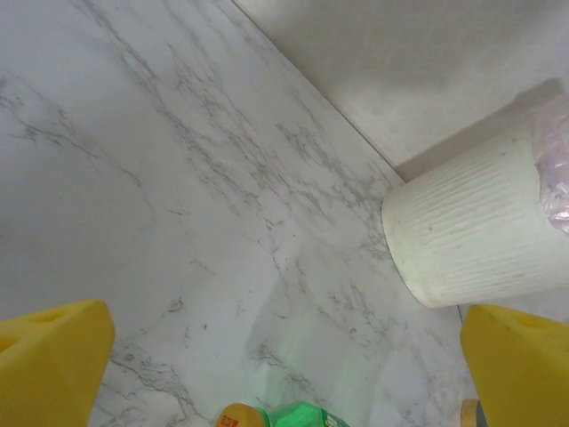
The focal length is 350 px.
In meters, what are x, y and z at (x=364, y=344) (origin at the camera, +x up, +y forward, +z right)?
(-0.152, 0.397, 0.093)

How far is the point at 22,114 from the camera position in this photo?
0.208 meters

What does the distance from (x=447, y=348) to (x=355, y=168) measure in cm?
34.4

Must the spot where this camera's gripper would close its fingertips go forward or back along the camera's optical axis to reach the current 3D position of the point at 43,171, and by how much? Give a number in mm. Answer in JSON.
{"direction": "forward", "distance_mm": 109}

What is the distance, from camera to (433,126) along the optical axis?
0.662 m

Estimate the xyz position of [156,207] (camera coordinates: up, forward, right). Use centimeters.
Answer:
(0.3, 25.6, -9.3)

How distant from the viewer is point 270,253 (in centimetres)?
33.3

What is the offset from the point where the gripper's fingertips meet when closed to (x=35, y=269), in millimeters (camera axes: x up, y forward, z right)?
(-1, 87, -133)

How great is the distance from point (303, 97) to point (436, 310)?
436 millimetres

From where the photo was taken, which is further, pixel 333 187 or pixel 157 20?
pixel 333 187

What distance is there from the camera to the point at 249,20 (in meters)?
0.491

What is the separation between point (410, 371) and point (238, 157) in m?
0.356

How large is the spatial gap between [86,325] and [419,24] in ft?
1.877

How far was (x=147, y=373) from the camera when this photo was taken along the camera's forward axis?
205 millimetres

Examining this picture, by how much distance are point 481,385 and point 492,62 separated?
0.612 metres

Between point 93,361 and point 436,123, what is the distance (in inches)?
27.24

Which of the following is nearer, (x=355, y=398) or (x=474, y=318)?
(x=474, y=318)

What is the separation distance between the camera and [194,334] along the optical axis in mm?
239

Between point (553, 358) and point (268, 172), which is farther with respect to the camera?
point (268, 172)

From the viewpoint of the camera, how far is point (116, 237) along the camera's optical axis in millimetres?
223

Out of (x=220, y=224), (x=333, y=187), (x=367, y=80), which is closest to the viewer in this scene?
(x=220, y=224)

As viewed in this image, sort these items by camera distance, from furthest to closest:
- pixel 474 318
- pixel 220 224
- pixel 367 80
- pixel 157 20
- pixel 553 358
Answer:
pixel 367 80 → pixel 157 20 → pixel 220 224 → pixel 474 318 → pixel 553 358

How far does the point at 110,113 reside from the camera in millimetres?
256

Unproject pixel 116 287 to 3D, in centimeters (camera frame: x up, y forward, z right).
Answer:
(-4.6, 21.1, -10.2)

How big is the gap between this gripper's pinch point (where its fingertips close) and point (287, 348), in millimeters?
225

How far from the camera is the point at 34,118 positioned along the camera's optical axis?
8.35 inches

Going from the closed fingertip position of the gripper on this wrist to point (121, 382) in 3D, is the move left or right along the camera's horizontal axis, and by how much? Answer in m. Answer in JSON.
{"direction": "left", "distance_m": 0.092}
